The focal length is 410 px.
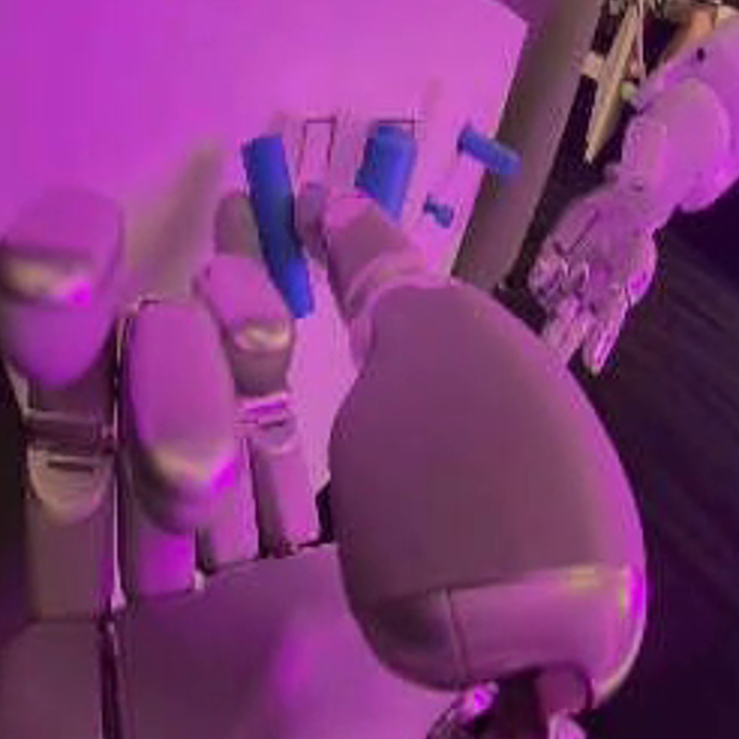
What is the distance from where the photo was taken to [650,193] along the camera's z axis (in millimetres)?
294

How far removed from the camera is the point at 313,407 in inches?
11.94

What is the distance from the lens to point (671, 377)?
1294 millimetres

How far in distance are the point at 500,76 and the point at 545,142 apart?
326 millimetres

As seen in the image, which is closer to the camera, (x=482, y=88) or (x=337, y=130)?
(x=337, y=130)

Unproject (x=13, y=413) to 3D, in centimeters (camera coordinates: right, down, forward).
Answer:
(-12.6, 1.6, 11.0)

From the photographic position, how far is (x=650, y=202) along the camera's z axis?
0.297 meters

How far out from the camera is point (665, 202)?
29.4cm

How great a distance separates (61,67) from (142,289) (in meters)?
0.072

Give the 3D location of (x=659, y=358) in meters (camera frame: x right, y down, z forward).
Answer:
(1.090, -0.007, 1.327)

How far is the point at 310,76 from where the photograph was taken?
14.9 centimetres

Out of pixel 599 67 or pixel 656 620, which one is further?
pixel 599 67

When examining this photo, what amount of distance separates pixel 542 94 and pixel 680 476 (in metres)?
1.105

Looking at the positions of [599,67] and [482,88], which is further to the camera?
[599,67]

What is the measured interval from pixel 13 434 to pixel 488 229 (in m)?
0.518

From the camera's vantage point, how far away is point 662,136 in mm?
282

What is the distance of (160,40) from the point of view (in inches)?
3.69

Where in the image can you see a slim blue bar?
[274, 226]
